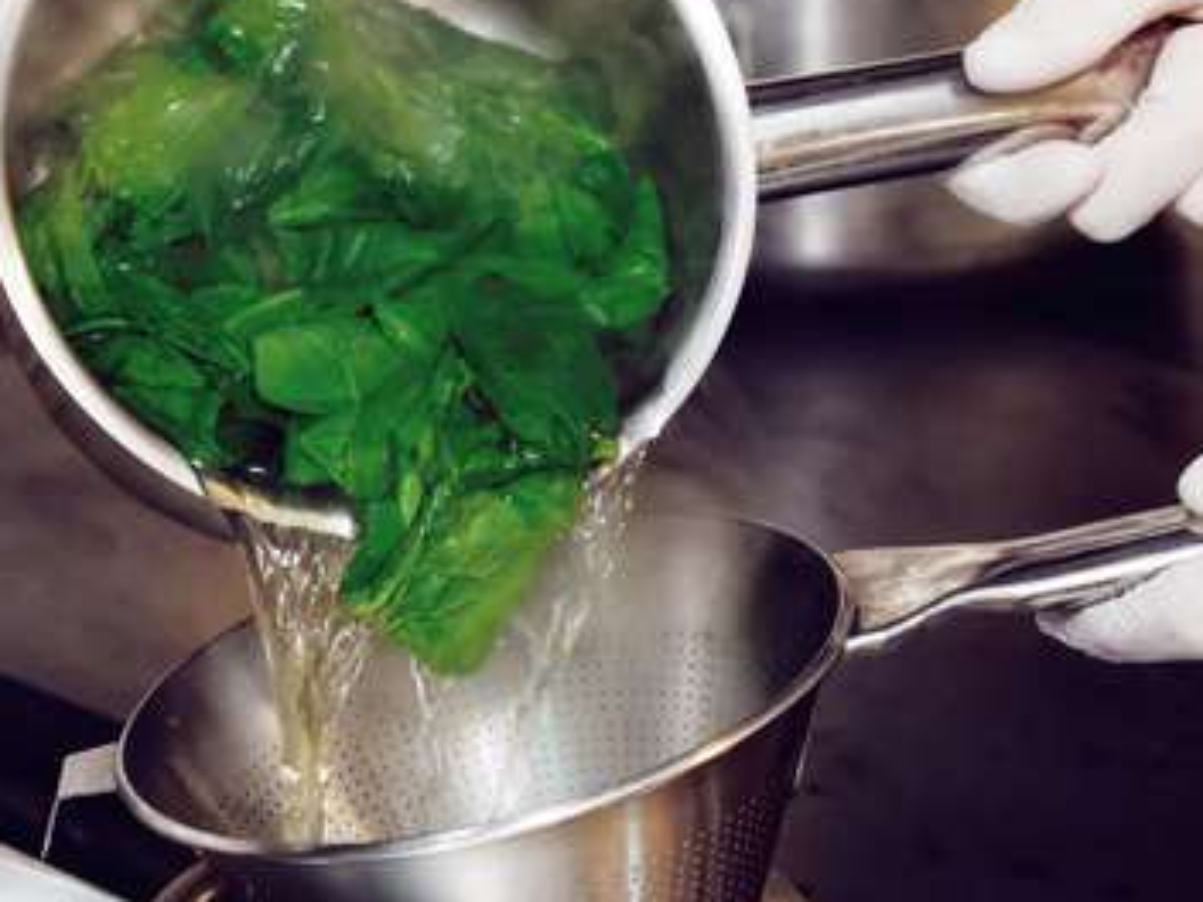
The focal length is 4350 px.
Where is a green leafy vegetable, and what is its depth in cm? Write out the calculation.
Position in the image: (357, 278)
Endpoints: (131, 39), (575, 510)
Apparent size = √((575 − 131)² + (510 − 39)²) = 647 px
Real size ≈ 14.7 cm
Distance from the camera = focal length × real size / apparent size = 4350 × 14.7 / 647 = 98.8 cm
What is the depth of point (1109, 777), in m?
1.06
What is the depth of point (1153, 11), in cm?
107.0
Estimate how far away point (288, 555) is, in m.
1.00
